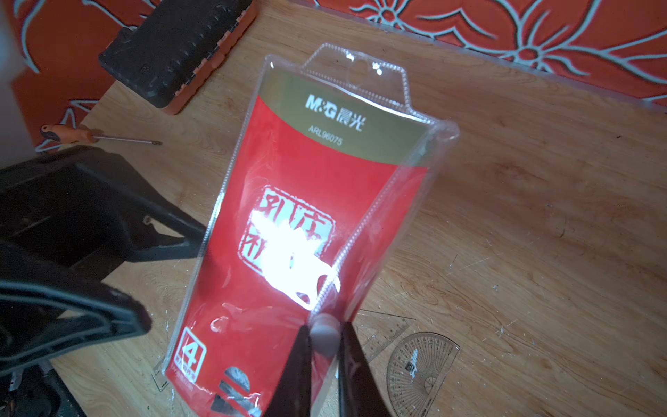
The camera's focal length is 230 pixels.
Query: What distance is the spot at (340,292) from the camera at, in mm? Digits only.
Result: 114
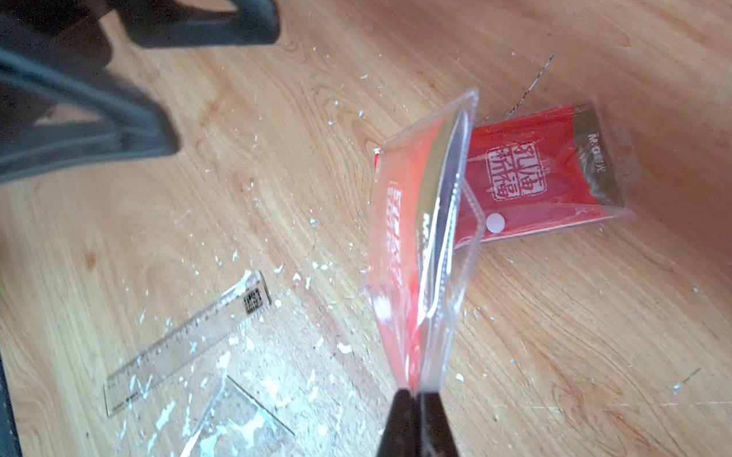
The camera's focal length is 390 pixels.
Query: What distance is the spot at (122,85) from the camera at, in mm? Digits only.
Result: 118
